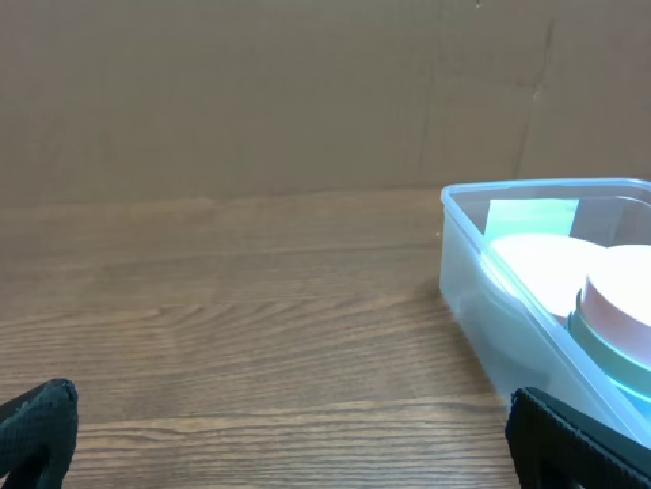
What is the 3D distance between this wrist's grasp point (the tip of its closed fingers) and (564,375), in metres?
0.183

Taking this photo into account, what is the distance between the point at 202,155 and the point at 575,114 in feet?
1.675

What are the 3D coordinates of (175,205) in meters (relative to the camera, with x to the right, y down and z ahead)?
(-0.202, -0.052, 0.581)

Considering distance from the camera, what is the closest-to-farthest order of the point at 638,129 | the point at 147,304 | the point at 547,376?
1. the point at 547,376
2. the point at 147,304
3. the point at 638,129

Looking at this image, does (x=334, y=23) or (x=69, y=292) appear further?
(x=334, y=23)

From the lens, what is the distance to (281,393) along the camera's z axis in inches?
12.25

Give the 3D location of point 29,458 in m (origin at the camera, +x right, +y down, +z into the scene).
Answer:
(-0.054, 0.039, 0.076)

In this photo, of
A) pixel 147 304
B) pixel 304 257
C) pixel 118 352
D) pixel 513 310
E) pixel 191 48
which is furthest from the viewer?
pixel 191 48

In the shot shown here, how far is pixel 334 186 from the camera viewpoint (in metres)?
0.628

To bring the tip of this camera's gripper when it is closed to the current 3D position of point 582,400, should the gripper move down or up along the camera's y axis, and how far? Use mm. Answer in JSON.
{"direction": "down", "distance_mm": 38}

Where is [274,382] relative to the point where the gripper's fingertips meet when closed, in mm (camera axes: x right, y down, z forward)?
(-30, 67, 225)

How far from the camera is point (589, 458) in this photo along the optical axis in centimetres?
7.3

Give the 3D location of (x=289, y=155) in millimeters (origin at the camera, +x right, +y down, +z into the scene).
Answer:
(-49, -120, 594)

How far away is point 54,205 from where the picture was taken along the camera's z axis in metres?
0.578

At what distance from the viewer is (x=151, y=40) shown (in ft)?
1.634

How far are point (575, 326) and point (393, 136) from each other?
1.383 feet

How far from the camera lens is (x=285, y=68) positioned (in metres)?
0.537

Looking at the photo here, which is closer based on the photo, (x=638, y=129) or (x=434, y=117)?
(x=434, y=117)

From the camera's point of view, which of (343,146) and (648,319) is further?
(343,146)

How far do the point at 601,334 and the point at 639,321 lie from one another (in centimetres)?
1.8

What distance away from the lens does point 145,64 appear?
0.510 m

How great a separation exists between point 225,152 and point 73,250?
0.731ft

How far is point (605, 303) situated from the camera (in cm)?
20.4

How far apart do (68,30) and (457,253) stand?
48.5cm

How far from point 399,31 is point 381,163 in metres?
0.167

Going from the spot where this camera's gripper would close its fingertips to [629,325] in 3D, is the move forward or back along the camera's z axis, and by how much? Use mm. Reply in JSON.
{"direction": "forward", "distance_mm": 100}

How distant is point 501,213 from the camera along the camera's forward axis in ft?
1.304
